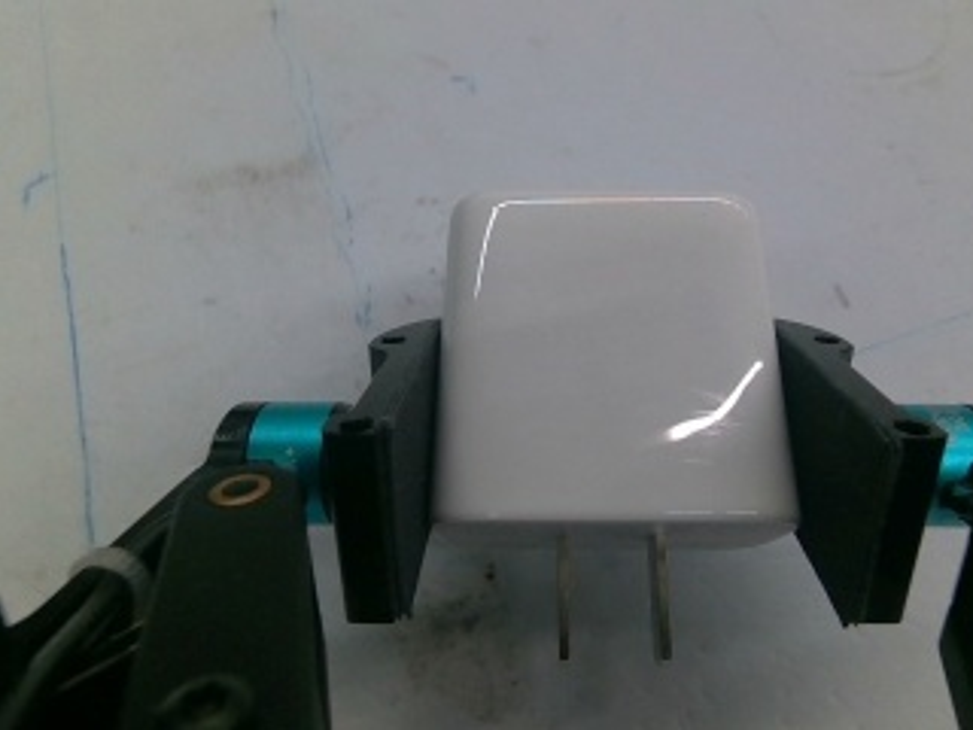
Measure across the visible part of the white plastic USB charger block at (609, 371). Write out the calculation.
Physical size ≈ 4.1 cm
Opposite edges: (442, 371), (776, 371)
Size in the image = 776 - 442 = 334 px
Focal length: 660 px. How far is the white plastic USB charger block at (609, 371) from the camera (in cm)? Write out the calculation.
Depth = focal length * physical size / size in the image = 660 * 4.1 / 334 = 8.1 cm
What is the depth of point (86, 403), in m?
0.12
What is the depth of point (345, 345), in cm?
12.7
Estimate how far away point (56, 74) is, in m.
0.15
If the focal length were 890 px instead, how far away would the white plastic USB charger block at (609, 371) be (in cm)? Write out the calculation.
Depth = focal length * physical size / size in the image = 890 * 4.1 / 334 = 10.9 cm
